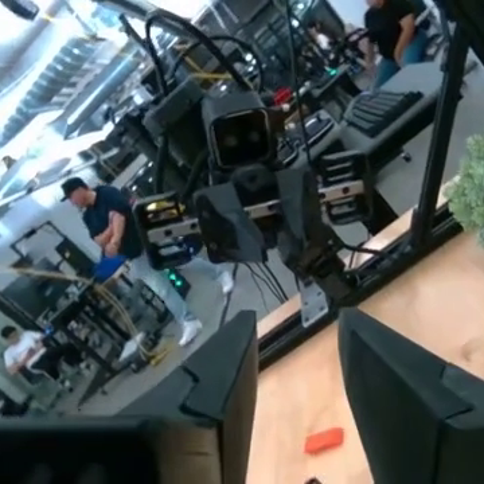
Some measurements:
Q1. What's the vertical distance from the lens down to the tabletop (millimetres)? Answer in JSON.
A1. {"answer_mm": 334}

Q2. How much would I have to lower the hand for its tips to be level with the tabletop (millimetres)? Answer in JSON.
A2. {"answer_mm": 286}

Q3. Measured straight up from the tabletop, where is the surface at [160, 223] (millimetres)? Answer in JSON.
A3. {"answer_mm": 310}

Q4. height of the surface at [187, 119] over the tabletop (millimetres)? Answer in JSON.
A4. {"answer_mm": 356}

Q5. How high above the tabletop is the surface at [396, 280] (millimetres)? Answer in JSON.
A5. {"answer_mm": 0}

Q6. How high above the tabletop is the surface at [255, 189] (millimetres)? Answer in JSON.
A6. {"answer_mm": 280}

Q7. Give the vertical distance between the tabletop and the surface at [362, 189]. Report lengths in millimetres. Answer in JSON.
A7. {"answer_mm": 221}

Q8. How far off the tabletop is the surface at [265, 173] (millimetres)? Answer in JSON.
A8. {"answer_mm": 284}

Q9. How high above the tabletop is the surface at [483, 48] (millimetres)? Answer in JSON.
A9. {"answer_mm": 185}

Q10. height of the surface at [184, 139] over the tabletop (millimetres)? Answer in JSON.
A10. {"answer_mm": 346}

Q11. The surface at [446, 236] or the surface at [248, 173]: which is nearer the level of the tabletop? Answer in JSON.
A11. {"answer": "surface at [446, 236]"}

